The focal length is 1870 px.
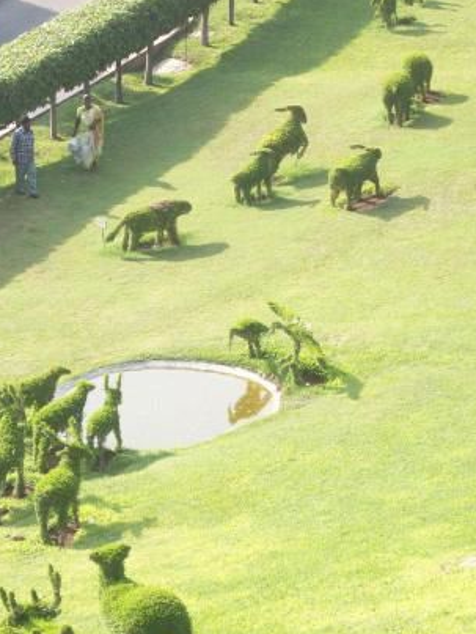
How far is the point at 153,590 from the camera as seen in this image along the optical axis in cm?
1764

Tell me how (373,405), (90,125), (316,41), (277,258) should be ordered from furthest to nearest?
(316,41), (90,125), (277,258), (373,405)

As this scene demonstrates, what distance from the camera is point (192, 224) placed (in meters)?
36.5

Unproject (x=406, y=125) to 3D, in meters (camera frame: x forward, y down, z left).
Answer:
(40.20, -4.11, -3.61)

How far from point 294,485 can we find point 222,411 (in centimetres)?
417

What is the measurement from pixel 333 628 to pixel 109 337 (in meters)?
13.1

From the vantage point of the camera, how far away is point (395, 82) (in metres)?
39.7

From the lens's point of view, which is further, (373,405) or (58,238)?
(58,238)

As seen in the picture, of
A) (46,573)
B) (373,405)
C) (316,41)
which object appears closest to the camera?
(46,573)

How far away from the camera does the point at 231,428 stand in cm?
2667

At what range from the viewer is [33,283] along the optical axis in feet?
112

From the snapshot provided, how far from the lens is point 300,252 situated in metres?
34.1

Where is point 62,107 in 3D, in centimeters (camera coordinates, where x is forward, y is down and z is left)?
(4390, -492, 414)

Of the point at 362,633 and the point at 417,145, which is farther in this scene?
the point at 417,145

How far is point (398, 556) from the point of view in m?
20.3

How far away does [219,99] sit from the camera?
144 ft

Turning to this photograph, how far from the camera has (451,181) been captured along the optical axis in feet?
120

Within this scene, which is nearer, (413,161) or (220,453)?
(220,453)

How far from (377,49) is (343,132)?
663 cm

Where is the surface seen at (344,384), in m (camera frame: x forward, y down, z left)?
(27.42, 0.99, -1.57)

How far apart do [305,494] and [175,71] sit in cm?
2492

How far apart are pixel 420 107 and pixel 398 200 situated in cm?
547

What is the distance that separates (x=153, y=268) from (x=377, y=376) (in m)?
7.92
